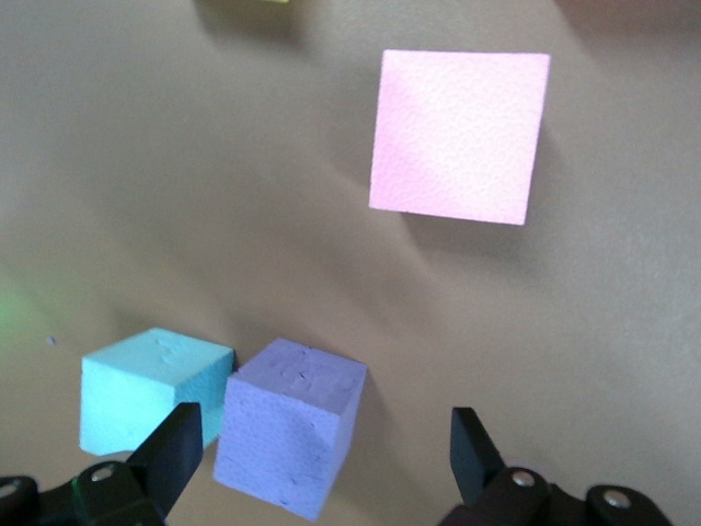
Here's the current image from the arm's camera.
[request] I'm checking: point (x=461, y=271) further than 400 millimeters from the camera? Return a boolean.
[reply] false
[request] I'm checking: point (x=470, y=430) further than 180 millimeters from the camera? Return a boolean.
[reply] false
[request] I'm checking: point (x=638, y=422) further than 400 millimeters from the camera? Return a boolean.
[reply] false
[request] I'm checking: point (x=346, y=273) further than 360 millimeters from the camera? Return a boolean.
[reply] false
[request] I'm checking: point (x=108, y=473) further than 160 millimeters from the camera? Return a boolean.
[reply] false
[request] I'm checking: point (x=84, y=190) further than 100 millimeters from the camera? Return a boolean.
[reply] true
